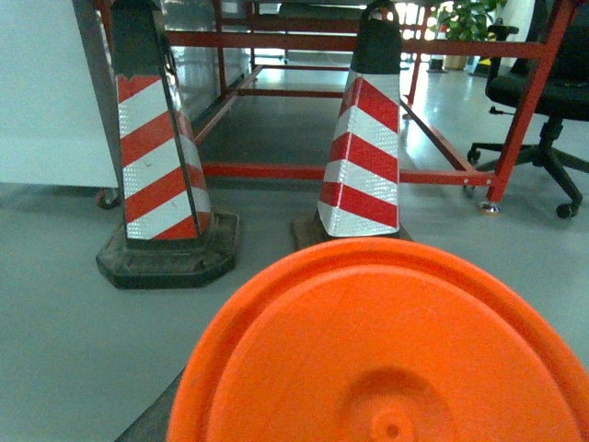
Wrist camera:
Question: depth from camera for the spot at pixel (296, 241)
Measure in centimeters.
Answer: 112.6 centimeters.

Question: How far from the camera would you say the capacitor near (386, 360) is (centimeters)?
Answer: 8.3 centimeters.

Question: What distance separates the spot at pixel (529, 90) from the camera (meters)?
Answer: 1.139 meters.

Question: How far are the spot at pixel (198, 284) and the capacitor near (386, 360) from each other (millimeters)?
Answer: 929 millimeters.

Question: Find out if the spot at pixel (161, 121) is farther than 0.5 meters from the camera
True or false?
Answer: True.

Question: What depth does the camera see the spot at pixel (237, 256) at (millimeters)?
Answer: 1099 millimeters.

